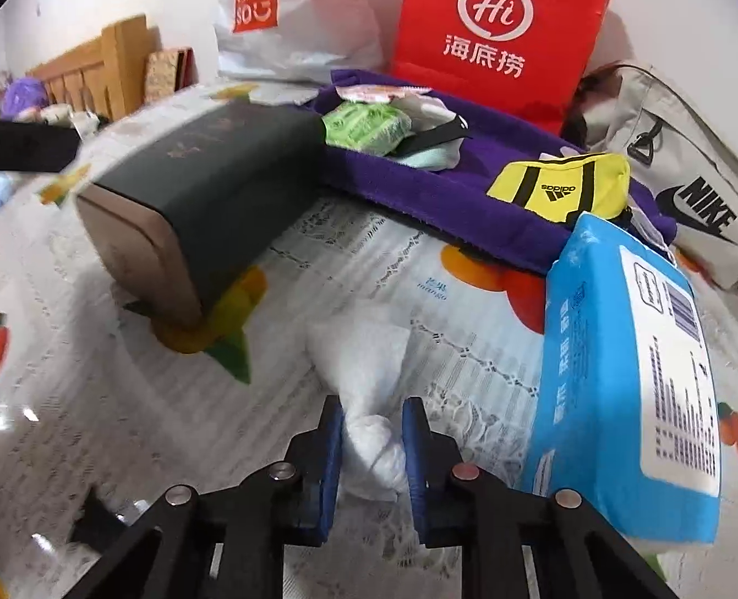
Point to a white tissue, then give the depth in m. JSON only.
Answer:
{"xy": [366, 380], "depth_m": 0.120}

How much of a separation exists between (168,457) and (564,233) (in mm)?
228

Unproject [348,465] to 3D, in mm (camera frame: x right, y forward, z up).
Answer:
(-7, 100, -53)

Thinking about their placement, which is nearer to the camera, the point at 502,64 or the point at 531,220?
the point at 531,220

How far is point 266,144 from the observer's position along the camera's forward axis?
141 millimetres

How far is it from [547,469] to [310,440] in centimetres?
8.4

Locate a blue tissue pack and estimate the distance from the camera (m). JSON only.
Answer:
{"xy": [626, 380], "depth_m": 0.088}

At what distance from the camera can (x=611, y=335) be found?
3.94 inches

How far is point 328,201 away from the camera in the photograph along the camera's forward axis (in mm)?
215

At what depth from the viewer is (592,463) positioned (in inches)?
2.94

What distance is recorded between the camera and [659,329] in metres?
0.103

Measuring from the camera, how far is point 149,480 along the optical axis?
0.098 m

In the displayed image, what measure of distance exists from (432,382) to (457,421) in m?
0.021

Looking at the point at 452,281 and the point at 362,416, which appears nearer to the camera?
the point at 362,416

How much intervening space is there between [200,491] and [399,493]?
0.075 m

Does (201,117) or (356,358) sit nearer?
(356,358)

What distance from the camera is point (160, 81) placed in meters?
0.587

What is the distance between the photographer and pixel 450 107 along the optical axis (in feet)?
1.035

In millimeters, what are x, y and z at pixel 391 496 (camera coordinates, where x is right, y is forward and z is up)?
(7, 103, -68)
